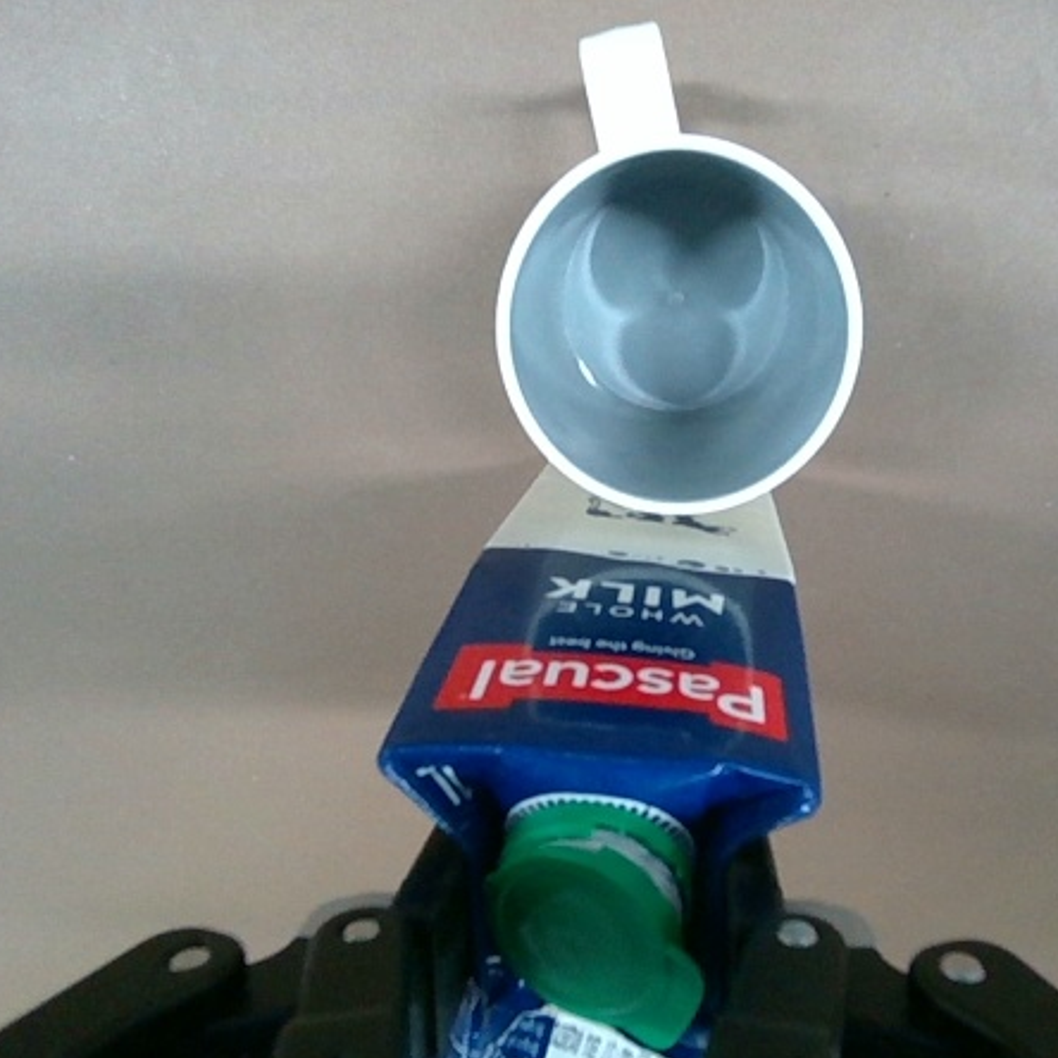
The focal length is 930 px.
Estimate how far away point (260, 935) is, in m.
0.385
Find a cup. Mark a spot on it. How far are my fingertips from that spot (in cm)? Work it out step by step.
Where the fingertips would meet: at (602, 890), depth: about 16.4 cm
Cup: at (677, 318), depth: about 29.5 cm
Forward = object depth - fingertip depth = 29.5 - 16.4 = 13.1 cm
Right of the fingertips: about 1.6 cm
Down from the fingertips: about -13.3 cm
Straight-line distance = sqrt(forward^2 + right^2 + down^2) = sqrt(13.1^2 + 1.6^2 + (-13.3)^2) = 18.7 cm
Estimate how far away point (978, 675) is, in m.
0.335
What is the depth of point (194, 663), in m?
0.342
